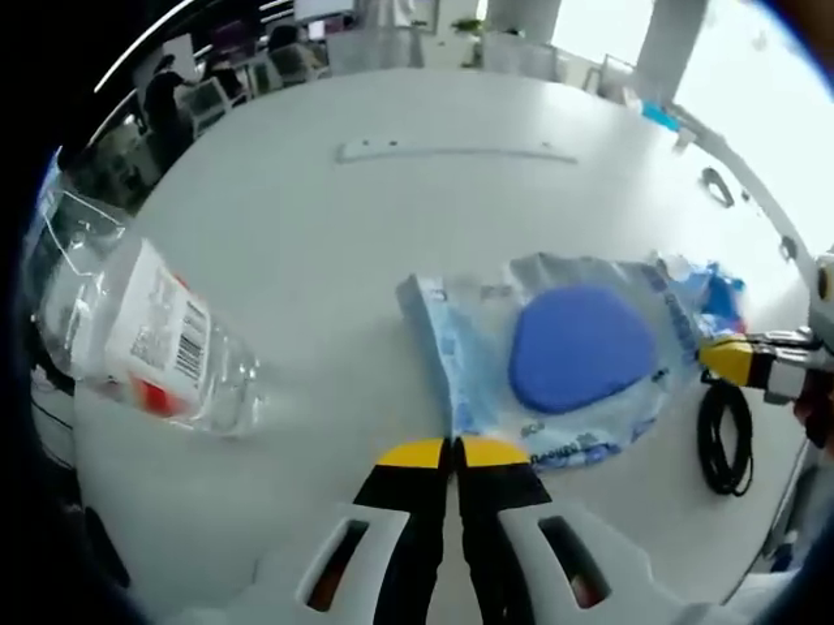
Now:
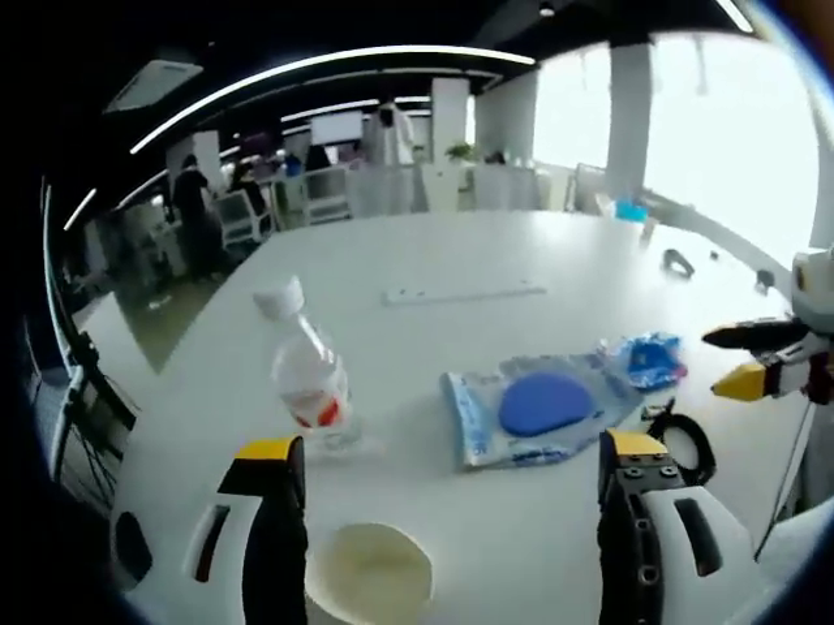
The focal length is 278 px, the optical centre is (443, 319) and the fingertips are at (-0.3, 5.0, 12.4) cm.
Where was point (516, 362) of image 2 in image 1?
[541, 261]
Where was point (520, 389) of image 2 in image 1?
[546, 315]
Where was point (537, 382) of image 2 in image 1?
[573, 301]
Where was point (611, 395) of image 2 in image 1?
[677, 342]
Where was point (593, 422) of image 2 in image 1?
[653, 389]
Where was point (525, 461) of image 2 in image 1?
[552, 465]
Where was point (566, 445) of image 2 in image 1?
[616, 432]
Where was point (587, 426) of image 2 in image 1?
[645, 395]
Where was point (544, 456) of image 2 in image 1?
[582, 454]
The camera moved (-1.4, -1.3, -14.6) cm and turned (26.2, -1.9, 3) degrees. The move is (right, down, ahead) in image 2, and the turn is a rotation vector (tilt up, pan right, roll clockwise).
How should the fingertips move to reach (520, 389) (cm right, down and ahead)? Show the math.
In image 1: (546, 315)
Lens distortion: too large to triangulate
Depth ~ 28.8 cm
Right of the camera ~ 8.5 cm
Down from the camera ~ 7.7 cm
From the fingertips = (right, down, depth) - fingertips = (8.5, 7.7, 28.8) - (-0.3, 5.0, 12.4) = (8.8, 2.7, 16.4) cm
Would closing now pinch that exact spot? no
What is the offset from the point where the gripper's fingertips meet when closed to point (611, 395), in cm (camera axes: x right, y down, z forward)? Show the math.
In image 1: (677, 342)
Lens distortion: too large to triangulate
Depth ~ 27.2 cm
Right of the camera ~ 19.7 cm
Down from the camera ~ 8.8 cm
From the fingertips = (right, down, depth) - fingertips = (19.7, 8.8, 27.2) - (-0.3, 5.0, 12.4) = (20.0, 3.8, 14.8) cm
Would closing now pinch that exact spot? no
